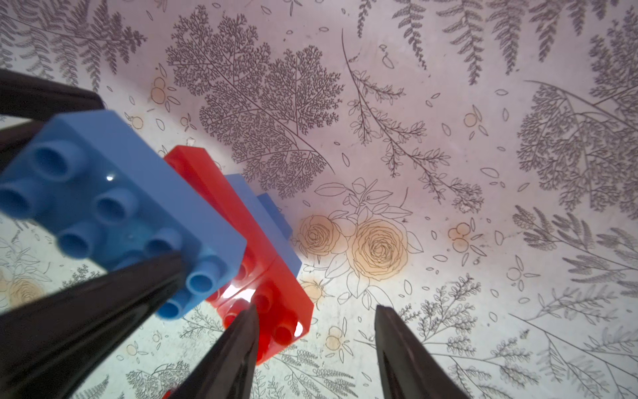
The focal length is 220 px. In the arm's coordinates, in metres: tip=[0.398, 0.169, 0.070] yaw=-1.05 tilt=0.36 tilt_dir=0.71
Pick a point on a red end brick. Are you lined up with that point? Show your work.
Red end brick: at (279, 310)
Where the gripper would land: (329, 267)
Error right in the picture ~ -0.021 m
Error up in the picture ~ 0.004 m
Picture right, in the arm's axes = (cos(yaw), sin(yaw)) = (cos(-1.05), sin(-1.05)) = (0.498, -0.867)
Picture up, in the arm's axes = (-sin(yaw), cos(yaw)) = (0.867, 0.498)
Move = error right * picture right + error up * picture up = -0.021 * (0.498, -0.867) + 0.004 * (0.867, 0.498) = (-0.007, 0.020) m
Goal = tip + move = (0.398, 0.169) + (-0.007, 0.020) = (0.391, 0.189) m
Distance to move = sqrt((-0.007)**2 + 0.020**2) = 0.021 m
Lined up (within 0.02 m)? 0.021 >= 0.02, so no
